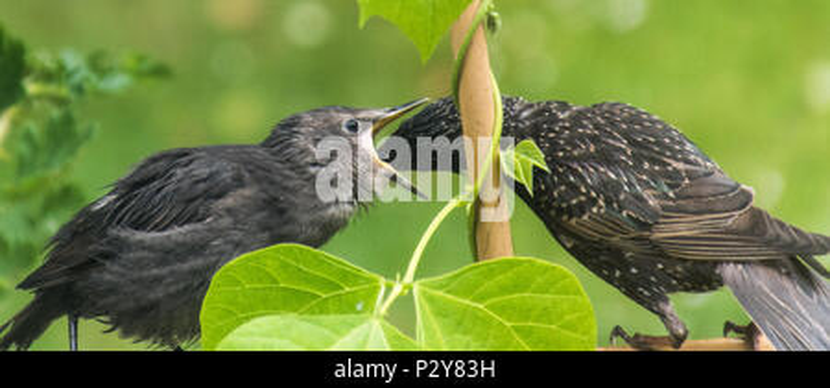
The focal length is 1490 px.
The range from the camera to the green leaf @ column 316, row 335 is 56.6 centimeters.
